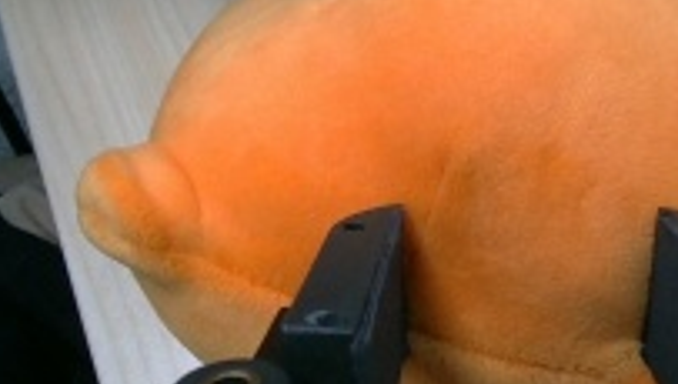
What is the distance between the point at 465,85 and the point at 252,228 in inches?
1.44

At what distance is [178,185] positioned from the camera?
110mm

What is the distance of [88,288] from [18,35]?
0.412ft

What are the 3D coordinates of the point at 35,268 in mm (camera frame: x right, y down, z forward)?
(-124, 32, 325)

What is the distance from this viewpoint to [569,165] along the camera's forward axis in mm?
93

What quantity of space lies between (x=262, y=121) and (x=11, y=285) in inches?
9.65

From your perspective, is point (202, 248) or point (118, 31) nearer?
point (202, 248)

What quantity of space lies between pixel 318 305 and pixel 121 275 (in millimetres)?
156

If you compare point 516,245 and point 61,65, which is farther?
point 61,65

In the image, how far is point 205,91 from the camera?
4.64 inches

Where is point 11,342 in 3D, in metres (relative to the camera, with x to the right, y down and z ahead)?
(-0.119, 0.056, 0.289)

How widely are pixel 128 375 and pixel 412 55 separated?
135 mm

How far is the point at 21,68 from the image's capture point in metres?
0.28

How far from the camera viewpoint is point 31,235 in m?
0.34

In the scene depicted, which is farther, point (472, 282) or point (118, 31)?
point (118, 31)

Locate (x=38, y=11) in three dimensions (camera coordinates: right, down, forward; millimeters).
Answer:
(-113, -69, 302)

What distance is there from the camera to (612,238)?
0.305 feet

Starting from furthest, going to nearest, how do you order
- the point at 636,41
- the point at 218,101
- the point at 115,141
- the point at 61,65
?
the point at 61,65
the point at 115,141
the point at 218,101
the point at 636,41

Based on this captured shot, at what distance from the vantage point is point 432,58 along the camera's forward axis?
99 mm

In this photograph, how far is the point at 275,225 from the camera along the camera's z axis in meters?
0.11

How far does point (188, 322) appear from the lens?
118 millimetres

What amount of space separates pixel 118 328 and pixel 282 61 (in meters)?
0.12

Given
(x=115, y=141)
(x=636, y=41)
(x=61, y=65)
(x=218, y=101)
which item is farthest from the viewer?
(x=61, y=65)
